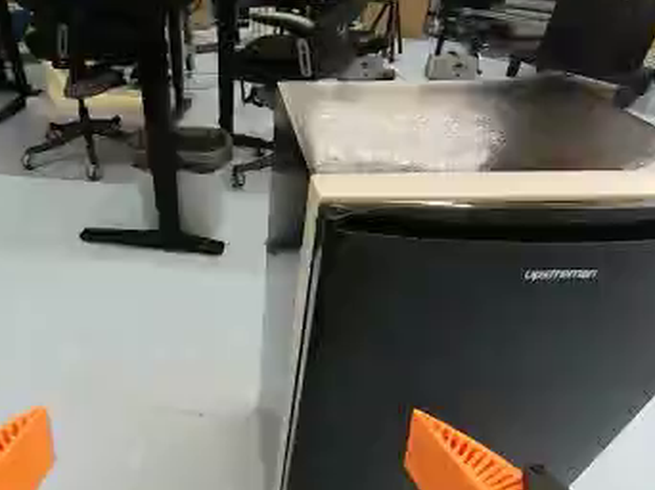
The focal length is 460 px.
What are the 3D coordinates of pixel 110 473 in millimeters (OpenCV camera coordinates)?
(-497, 529, 924)

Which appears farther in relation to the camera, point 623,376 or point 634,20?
point 634,20

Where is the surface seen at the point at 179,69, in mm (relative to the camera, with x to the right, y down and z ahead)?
(-932, -1086, 2927)

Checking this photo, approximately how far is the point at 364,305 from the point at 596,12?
4.168m

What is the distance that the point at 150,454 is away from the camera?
3.225 feet

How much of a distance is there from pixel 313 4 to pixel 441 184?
57.85 inches

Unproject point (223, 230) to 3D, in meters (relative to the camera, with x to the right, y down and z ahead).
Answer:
(-0.425, -0.057, 1.855)

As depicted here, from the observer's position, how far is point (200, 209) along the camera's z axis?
1681 mm

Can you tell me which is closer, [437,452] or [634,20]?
[437,452]

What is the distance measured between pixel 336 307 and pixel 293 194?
0.186 metres

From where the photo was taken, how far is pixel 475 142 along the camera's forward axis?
0.586m

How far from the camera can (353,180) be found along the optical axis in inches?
18.81

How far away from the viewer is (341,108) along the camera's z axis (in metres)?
0.661

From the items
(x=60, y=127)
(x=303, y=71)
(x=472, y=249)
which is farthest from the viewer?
(x=60, y=127)

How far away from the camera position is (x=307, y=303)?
0.505m

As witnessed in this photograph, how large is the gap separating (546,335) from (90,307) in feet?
4.330

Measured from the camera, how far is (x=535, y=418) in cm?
63.4

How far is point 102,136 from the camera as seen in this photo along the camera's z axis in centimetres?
258.2

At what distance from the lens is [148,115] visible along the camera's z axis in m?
1.368

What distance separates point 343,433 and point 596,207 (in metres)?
0.369

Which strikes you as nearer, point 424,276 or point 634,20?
point 424,276

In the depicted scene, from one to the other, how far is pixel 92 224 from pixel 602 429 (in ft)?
5.868

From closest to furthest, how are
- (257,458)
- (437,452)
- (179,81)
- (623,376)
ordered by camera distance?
(437,452), (623,376), (257,458), (179,81)
